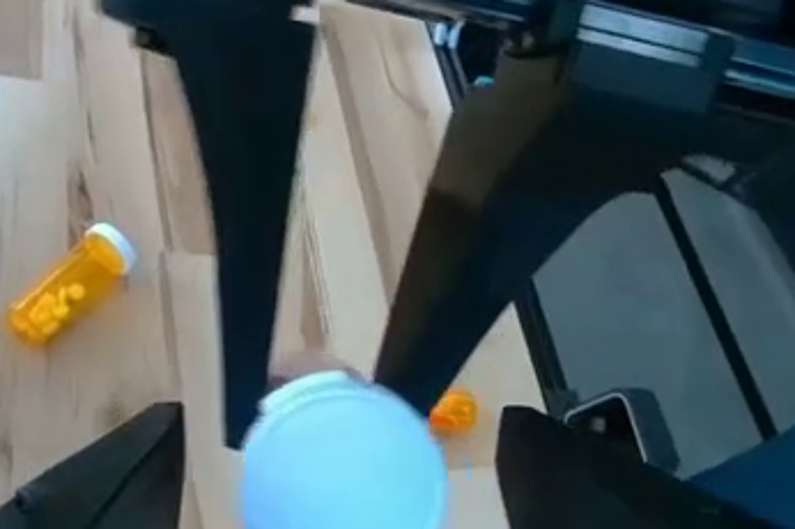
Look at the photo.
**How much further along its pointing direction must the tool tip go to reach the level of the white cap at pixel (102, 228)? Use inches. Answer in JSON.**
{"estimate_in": 9.6}

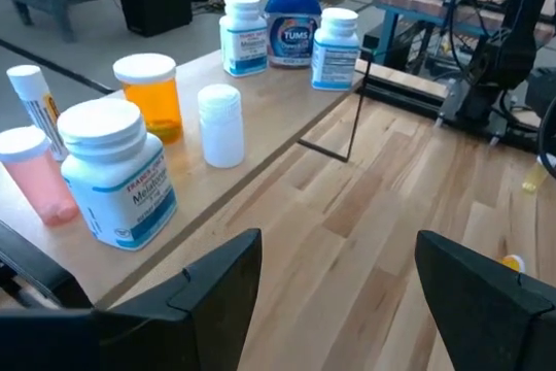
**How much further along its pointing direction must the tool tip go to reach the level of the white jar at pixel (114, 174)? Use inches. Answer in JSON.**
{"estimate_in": 2.8}

